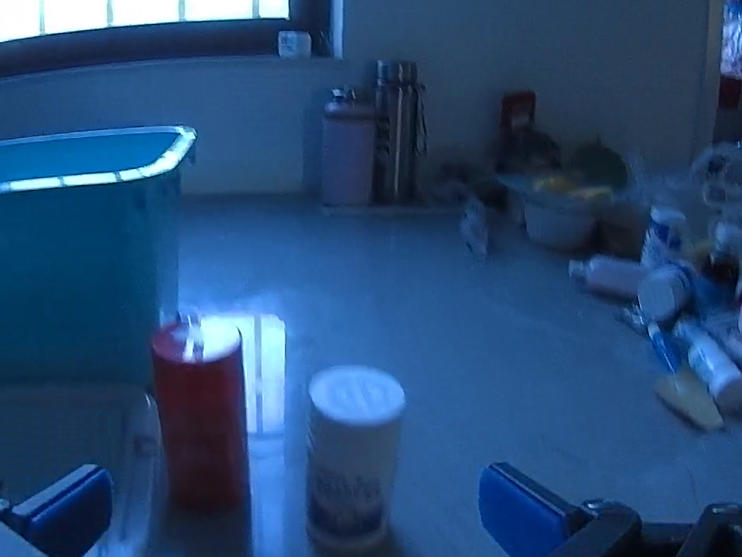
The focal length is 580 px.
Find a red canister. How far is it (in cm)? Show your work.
Pixel: (200, 413)
Edge pixels: (159, 417), (246, 412)
Apparent size = sqrt((246 - 159)**2 + (417 - 412)**2) = 87 px
Physical size ~ 4.7 cm
Depth = focal length * physical size / apparent size = 580 * 4.7 / 87 = 31.3 cm
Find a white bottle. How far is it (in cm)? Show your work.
Pixel: (354, 455)
Edge pixels: (308, 457), (397, 459)
Apparent size = sqrt((397 - 308)**2 + (459 - 457)**2) = 89 px
Physical size ~ 4.4 cm
Depth = focal length * physical size / apparent size = 580 * 4.4 / 89 = 28.7 cm
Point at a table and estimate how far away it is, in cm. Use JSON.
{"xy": [459, 355], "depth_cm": 49.2}
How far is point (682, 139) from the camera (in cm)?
97.2
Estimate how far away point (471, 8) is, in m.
0.85
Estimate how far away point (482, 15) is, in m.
0.85
